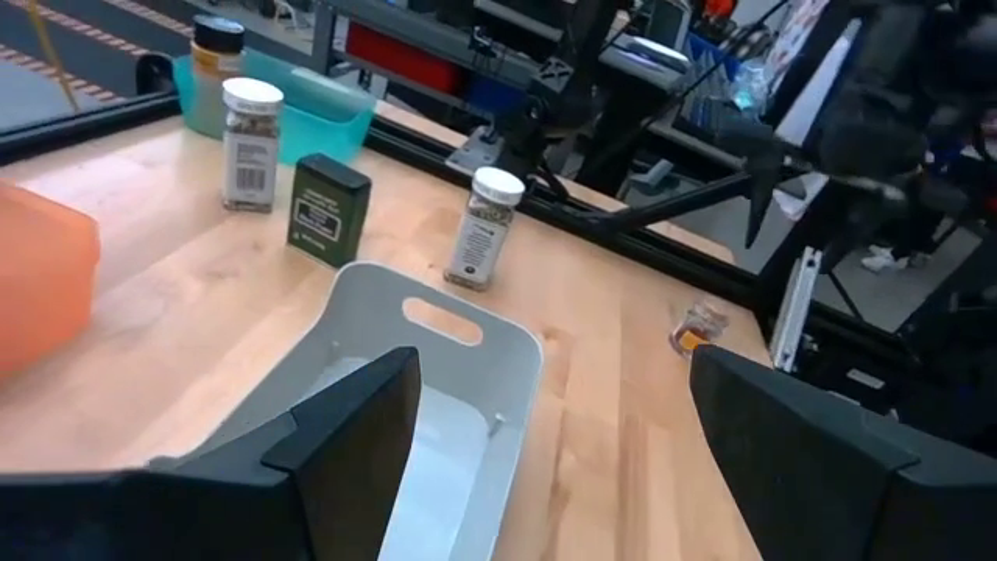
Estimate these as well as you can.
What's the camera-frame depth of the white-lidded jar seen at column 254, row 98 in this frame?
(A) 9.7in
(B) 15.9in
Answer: (B) 15.9in
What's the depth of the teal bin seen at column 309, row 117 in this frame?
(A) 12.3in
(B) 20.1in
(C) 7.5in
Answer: (B) 20.1in
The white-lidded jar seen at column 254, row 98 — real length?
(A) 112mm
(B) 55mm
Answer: (A) 112mm
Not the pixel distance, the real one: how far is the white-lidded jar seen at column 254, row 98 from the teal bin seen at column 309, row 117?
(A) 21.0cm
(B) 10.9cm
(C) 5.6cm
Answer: (B) 10.9cm
